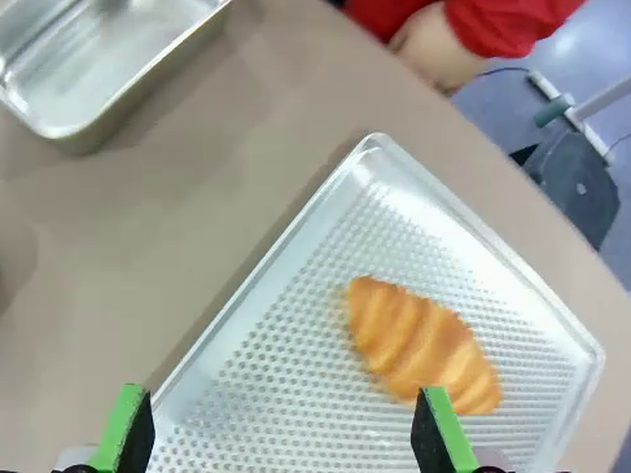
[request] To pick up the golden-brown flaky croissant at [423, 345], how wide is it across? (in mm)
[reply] 71
